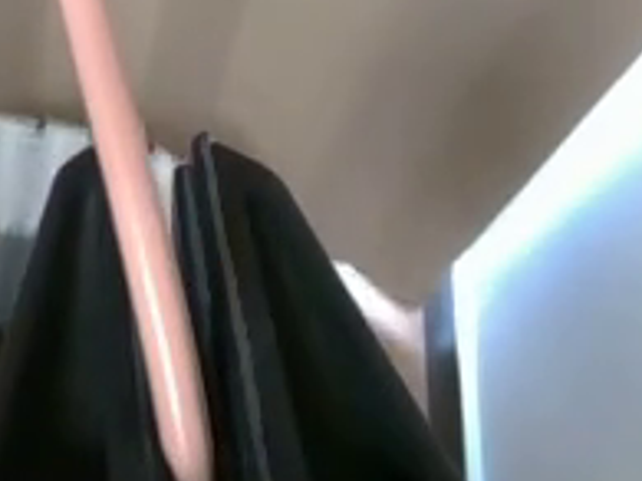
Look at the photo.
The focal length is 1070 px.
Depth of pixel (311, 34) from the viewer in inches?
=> 34 inches
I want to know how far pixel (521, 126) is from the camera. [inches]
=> 39 inches
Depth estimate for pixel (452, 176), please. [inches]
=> 42 inches
